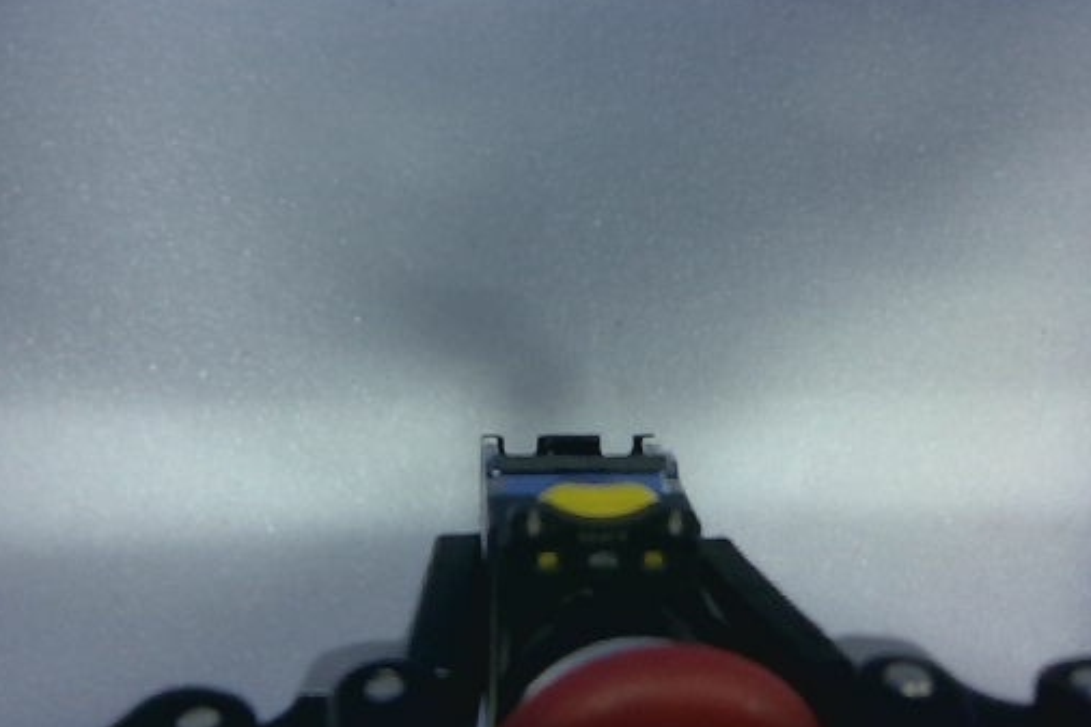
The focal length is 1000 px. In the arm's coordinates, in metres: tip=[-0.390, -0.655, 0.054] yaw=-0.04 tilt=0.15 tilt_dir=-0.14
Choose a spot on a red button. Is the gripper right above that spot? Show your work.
Red button: at (650, 695)
Where the gripper would land: (557, 537)
Error right in the image ≈ -0.006 m, after correcting for the viewing angle (in raw pixels, the point is right of the landing spot)
Error up in the image ≈ 0.019 m, after correcting for the viewing angle (in raw pixels, the point is below the landing spot)
Image right, in the arm's axes = (cos(yaw), sin(yaw)) = (cos(-0.04), sin(-0.04)) = (0.999, -0.040)
Image up, in the arm's axes = (-sin(yaw), cos(yaw)) = (0.040, 0.999)
Move = error right * image right + error up * image up = -0.006 * (0.999, -0.040) + 0.019 * (0.040, 0.999) = (-0.005, 0.019) m
Goal = tip + move = (-0.390, -0.655) + (-0.005, 0.019) = (-0.395, -0.636) m
Distance to move = sqrt((-0.005)^2 + 0.019^2) = 0.01965 m
Lined up (within 0.02 m)? 0.01965 < 0.02, so yes
